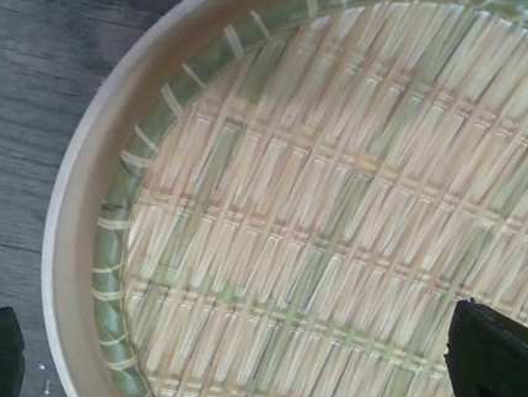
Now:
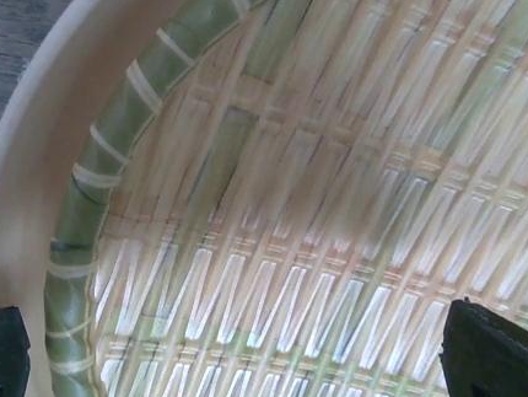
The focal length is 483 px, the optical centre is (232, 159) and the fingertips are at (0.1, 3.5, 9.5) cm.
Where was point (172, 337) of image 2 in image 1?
[180, 283]
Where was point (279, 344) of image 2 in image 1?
[258, 296]
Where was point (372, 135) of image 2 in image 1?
[327, 142]
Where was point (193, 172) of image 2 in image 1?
[200, 162]
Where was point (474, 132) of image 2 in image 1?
[400, 143]
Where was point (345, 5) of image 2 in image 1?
[307, 53]
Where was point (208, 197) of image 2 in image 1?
[210, 180]
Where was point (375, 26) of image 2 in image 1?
[327, 67]
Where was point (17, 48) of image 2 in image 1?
[74, 74]
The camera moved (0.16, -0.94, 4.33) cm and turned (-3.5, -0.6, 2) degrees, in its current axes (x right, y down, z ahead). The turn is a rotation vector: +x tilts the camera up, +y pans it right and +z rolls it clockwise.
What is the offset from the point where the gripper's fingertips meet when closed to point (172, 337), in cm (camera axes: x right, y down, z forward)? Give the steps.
Match in image 1: (180, 283)
Lens distortion: small
With the camera's turn undone = (180, 283) rotated by (3.5, 0.6, -2) degrees = (190, 254)
Shift in y = 254 − 337 = -83 px
Pixels from centre = 254 − 159 = 95 px
Depth = (focal length × move down − pixels from centre × move ahead) ÷ shift = (483 × (-0.94) − 95 × 4.33) ÷ (-83) = (-454.02 − 411.35) ÷ (-83) = -865.37 ÷ (-83) = 10.4 cm
Right of the camera = (x − centre x) × depth ÷ focal length = (172 − 232) × 10.4 ÷ 483 = -1.3 cm
Down from the camera = (y − centre y) × depth ÷ focal length = (337 − 159) × 10.4 ÷ 483 = 3.8 cm
From the fingertips = (right, down, depth) − fingertips = (-1.3, 3.8, 10.4) − (0.1, 3.5, 9.5) = (-1.4, 0.3, 0.9) cm
Would closing now pinch that exact spot? maybe
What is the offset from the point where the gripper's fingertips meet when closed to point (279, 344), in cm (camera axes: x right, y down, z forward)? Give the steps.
Match in image 1: (258, 296)
Lens distortion: small
With the camera's turn undone = (258, 296) rotated by (3.5, 0.6, -2) degrees = (267, 264)
Shift in y = 264 − 344 = -80 px
Pixels from centre = 264 − 159 = 105 px
Depth = (focal length × move down − pixels from centre × move ahead) ÷ shift = (483 × (-0.94) − 105 × 4.33) ÷ (-80) = (-454.02 − 454.65) ÷ (-80) = -908.67 ÷ (-80) = 11.4 cm
Right of the camera = (x − centre x) × depth ÷ focal length = (279 − 232) × 11.4 ÷ 483 = 1.1 cm
Down from the camera = (y − centre y) × depth ÷ focal length = (344 − 159) × 11.4 ÷ 483 = 4.4 cm
From the fingertips = (right, down, depth) − fingertips = (1.1, 4.4, 11.4) − (0.1, 3.5, 9.5) = (1.0, 0.9, 1.9) cm
Would closing now pinch that exact spot? maybe
